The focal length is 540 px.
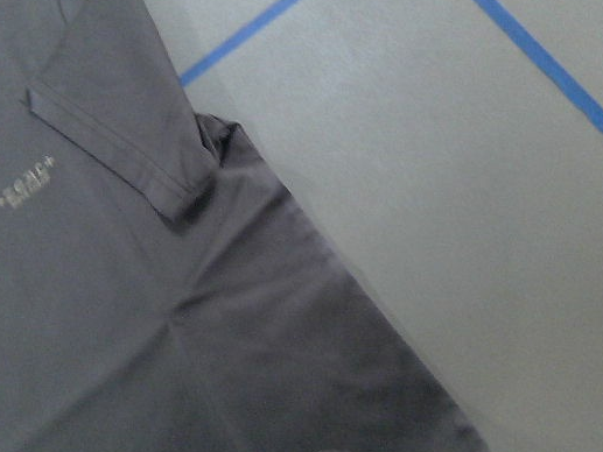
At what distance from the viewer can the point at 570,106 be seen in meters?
0.31

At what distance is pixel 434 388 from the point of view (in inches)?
11.28

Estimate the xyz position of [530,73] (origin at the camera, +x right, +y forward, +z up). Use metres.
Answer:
(0.133, 0.320, 0.088)

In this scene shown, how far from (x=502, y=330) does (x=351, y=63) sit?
18.6 centimetres

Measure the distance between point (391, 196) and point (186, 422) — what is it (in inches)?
6.95

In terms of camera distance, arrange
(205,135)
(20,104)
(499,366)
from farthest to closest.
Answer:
(20,104)
(205,135)
(499,366)

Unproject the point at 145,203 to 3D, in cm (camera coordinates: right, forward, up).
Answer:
(-10.3, 35.2, 1.5)

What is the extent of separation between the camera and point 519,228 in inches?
11.79

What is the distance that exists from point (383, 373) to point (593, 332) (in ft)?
0.36

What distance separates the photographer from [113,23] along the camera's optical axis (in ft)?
1.30

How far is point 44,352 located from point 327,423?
0.599 ft

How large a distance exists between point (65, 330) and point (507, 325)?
0.26 m

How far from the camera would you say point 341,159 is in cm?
33.3

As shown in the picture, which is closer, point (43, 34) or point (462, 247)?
point (462, 247)

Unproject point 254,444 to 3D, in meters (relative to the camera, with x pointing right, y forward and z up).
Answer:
(-0.026, 0.292, -0.120)

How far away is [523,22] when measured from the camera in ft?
1.08

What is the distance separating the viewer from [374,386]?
0.29 m

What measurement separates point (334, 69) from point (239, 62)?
66 millimetres

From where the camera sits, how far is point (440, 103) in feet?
1.07

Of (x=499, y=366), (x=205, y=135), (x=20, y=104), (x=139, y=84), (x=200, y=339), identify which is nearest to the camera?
(x=499, y=366)

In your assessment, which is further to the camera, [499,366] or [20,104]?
[20,104]

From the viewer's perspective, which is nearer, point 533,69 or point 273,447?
point 273,447

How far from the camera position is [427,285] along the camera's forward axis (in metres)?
0.30
